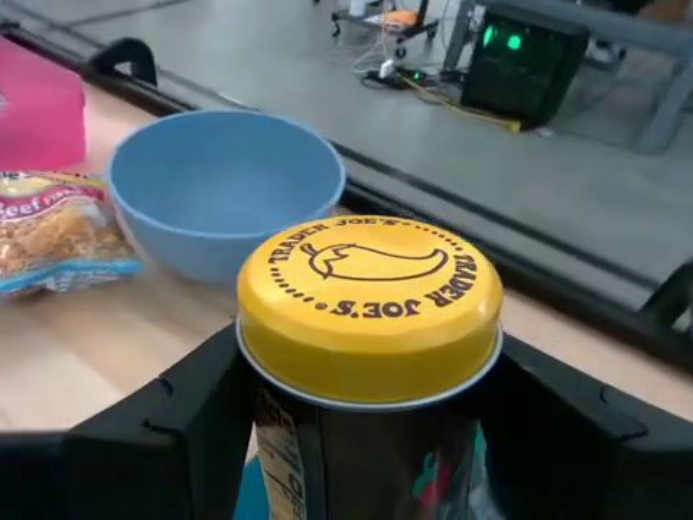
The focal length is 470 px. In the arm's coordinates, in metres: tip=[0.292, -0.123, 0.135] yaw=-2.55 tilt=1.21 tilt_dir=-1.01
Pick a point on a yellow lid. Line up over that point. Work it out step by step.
Yellow lid: pixel (368, 306)
Spot straight below the gripper: (368, 342)
Offset right in the image ~ -0.006 m
Offset up in the image ~ -0.019 m, ignoring height (the point only appears above the landing spot because of the viewpoint)
Image right, in the arm's axes = (cos(yaw), sin(yaw)) = (cos(-2.55), sin(-2.55)) = (-0.830, -0.558)
Image up, in the arm's axes = (-sin(yaw), cos(yaw)) = (0.558, -0.830)
Move = offset right * image right + offset up * image up = -0.006 * (-0.830, -0.558) + (-0.019) * (0.558, -0.830) = (-0.006, 0.019) m
New position = tip + move = (0.292, -0.123) + (-0.006, 0.019) = (0.286, -0.104) m
Length of the move = sqrt((-0.006)**2 + 0.019**2) = 0.01992 m
Lined up already (within 0.02 m)? 0.01992 < 0.02, so yes
